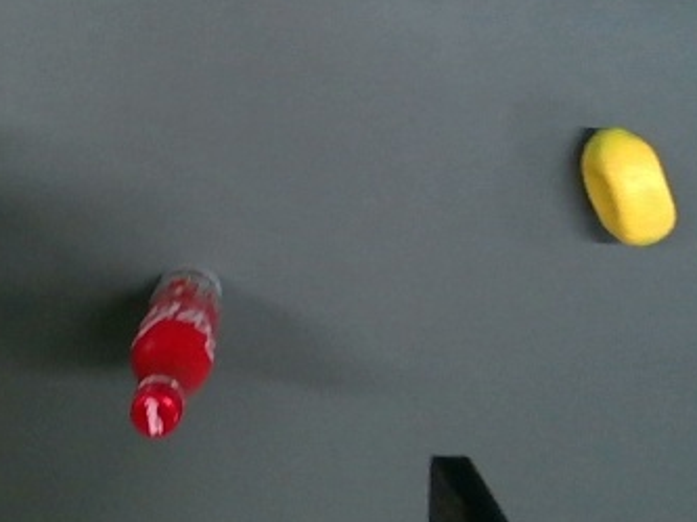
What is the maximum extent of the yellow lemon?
8.4 centimeters

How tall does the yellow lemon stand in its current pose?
4.9 centimeters

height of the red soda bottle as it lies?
19.2 centimeters

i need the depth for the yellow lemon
54.9 centimeters

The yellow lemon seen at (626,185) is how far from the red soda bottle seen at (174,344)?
32.5 centimeters

